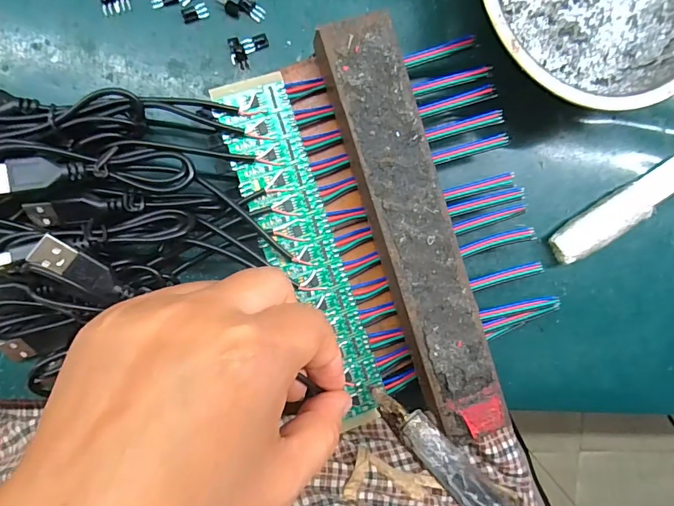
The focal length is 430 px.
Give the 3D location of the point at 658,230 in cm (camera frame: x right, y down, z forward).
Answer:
(18.4, -1.3, 24.9)

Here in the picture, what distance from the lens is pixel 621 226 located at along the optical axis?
0.783 ft

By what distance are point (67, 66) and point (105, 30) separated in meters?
0.024

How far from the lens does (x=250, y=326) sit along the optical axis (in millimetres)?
129

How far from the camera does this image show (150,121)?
0.667 feet

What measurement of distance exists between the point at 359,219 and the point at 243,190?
55 mm

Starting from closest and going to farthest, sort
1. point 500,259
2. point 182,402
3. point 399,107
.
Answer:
1. point 182,402
2. point 399,107
3. point 500,259

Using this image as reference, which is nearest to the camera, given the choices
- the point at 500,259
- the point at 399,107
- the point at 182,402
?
the point at 182,402

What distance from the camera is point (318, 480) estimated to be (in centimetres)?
29.1

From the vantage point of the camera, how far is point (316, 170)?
0.200 m

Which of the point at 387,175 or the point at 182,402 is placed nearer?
the point at 182,402

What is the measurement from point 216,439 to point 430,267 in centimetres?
11.3

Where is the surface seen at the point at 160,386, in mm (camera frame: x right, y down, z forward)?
(-49, 37, 121)

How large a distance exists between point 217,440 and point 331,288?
0.318 feet

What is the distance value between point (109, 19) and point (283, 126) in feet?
0.309

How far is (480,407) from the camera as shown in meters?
0.197

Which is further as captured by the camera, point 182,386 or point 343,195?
point 343,195

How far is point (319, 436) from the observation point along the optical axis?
16.2cm

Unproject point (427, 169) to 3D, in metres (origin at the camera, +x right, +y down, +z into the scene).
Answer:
(0.039, -0.036, 0.189)

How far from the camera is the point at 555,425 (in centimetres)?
101.5

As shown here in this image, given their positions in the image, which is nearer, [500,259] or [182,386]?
[182,386]

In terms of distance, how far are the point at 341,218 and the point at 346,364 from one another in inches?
2.71

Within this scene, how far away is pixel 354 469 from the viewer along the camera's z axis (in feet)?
0.965
